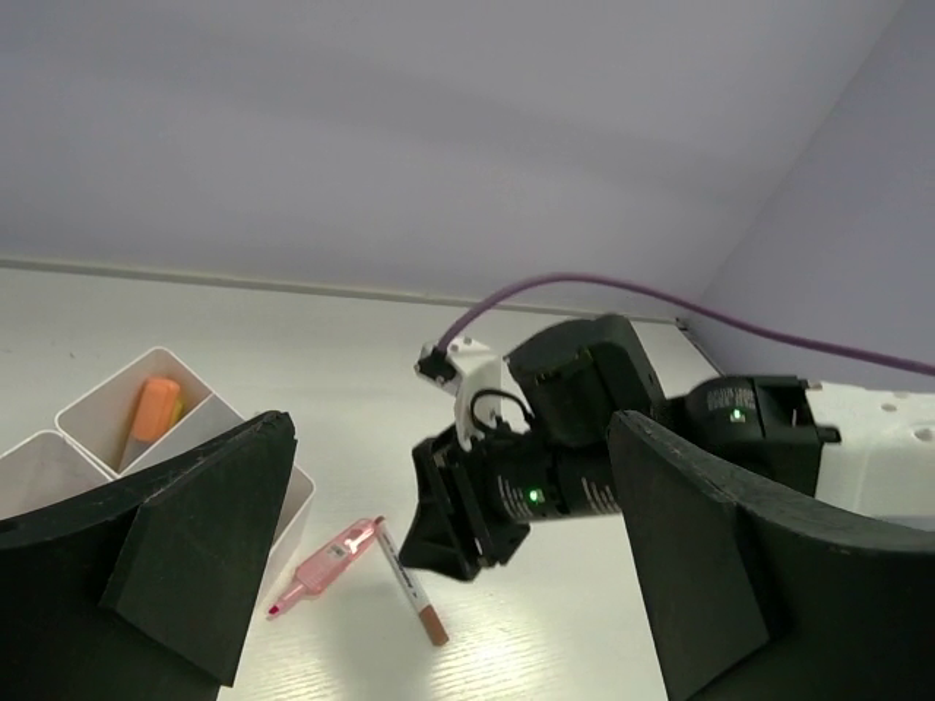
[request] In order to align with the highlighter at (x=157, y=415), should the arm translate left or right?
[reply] left
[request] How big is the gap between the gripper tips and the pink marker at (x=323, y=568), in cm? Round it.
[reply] 36 centimetres
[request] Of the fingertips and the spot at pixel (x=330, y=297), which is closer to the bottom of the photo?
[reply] the fingertips
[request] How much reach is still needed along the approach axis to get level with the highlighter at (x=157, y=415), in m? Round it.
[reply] 0.13 metres
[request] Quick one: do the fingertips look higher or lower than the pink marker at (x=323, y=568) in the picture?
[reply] higher
